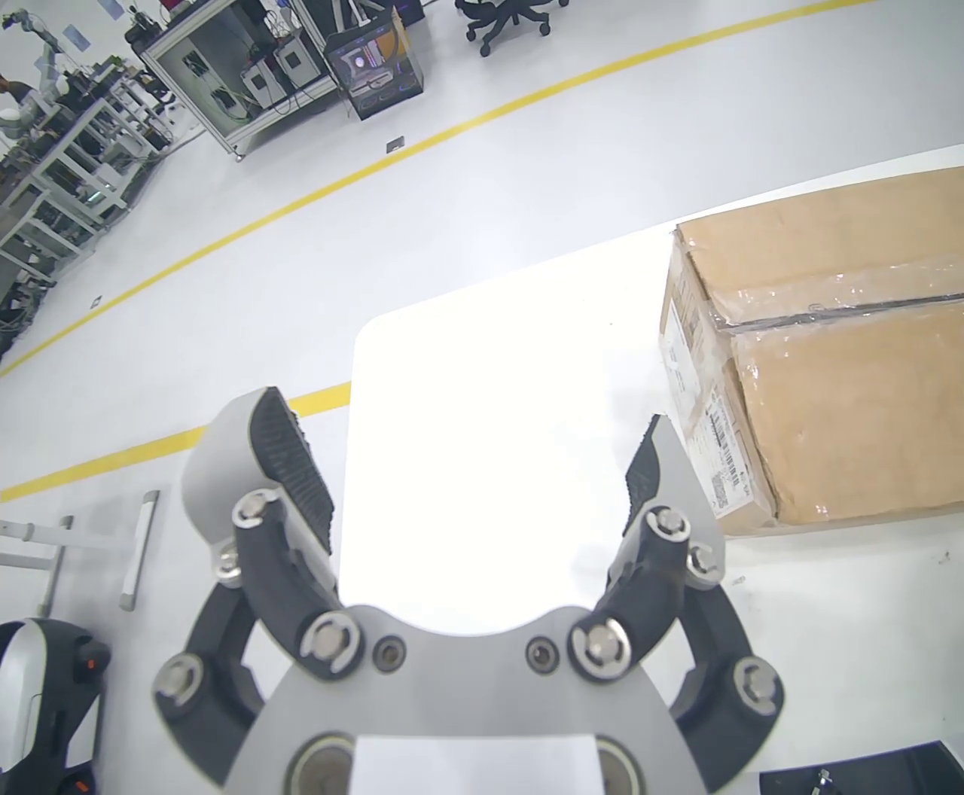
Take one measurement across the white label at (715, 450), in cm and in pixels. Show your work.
True span ≈ 8.0 cm
Edge pixels: (703, 411), (734, 510)
Apparent span = sqrt((734 - 703)^2 + (510 - 411)^2) = 104 px
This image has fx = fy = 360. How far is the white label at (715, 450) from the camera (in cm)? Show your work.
Distance from the camera = focal length * true span / apparent span = 360 * 8.0 / 104 = 27.7 cm
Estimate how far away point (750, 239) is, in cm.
26.7
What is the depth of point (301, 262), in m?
1.85
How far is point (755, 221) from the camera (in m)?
0.27
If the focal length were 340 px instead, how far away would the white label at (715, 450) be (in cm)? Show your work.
Distance from the camera = focal length * true span / apparent span = 340 * 8.0 / 104 = 26.2 cm
